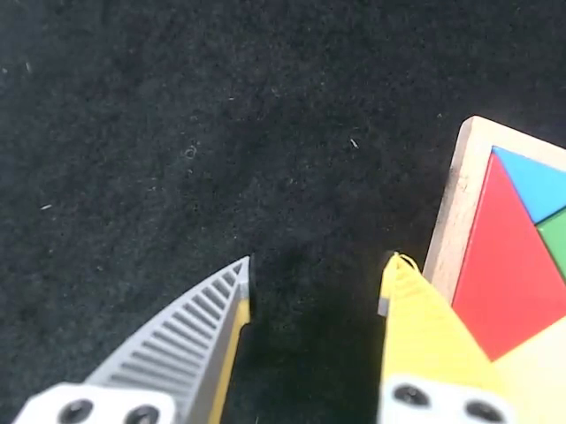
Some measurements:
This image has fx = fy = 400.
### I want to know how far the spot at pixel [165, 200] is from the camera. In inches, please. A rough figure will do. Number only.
6

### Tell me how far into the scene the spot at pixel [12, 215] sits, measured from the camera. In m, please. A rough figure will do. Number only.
0.14

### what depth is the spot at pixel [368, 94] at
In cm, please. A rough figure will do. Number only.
16

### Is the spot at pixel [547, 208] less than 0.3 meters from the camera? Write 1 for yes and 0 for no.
1

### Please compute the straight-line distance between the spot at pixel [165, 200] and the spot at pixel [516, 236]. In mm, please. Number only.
135

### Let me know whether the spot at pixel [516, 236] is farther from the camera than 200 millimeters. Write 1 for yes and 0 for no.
0

